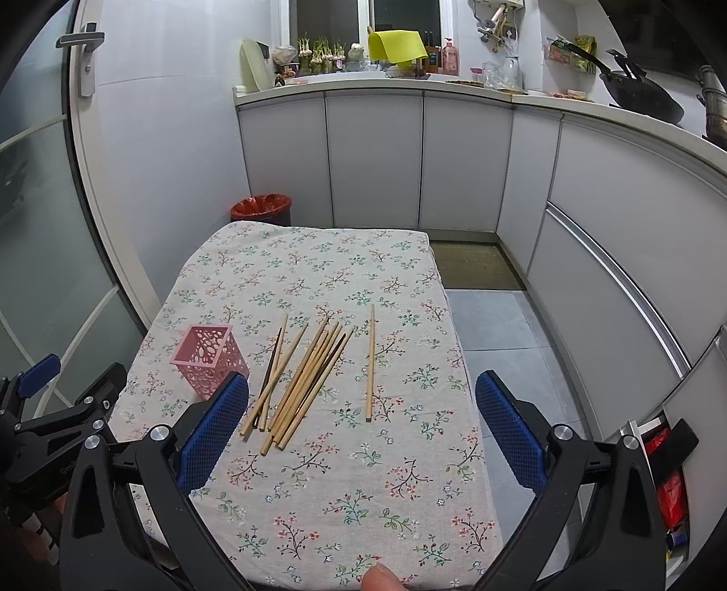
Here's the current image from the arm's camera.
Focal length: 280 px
**How far away from the viewer does the spot at column 495, row 256 sit?**
approximately 125.4 centimeters

**Which of the spot at column 513, row 271 and the spot at column 143, row 176 is at the front, depth-wise?**
the spot at column 143, row 176

**Please determine how far apart the spot at column 143, row 176 and the spot at column 347, row 122 are.**
approximately 81.0 centimeters

**Work out how far the spot at column 315, row 350 is from the camera's viewpoint.**
approximately 44.7 centimeters

**How far is the spot at column 337, row 62 beyond the spot at column 347, row 122 as seen from the camera?**
approximately 22.9 centimeters

**Please determine how far apart the spot at column 337, row 62 and the spot at column 135, row 205 are.**
approximately 142.2 centimeters

**How far is the spot at column 513, row 271 to the spot at column 315, row 350?**
approximately 106.5 centimeters

